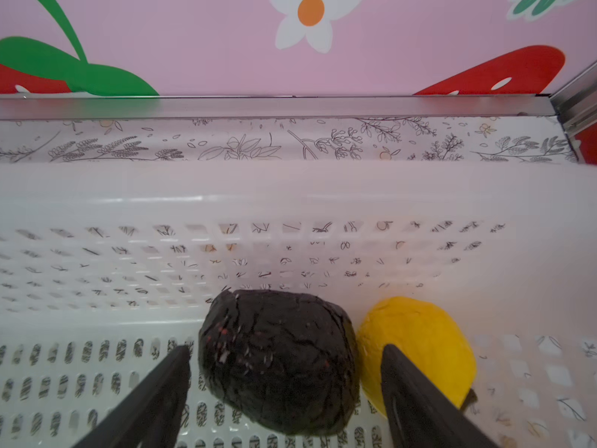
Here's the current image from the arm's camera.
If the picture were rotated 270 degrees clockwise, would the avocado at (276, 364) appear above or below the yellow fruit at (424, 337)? Below
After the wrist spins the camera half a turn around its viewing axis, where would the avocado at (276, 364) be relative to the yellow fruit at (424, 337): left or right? Right
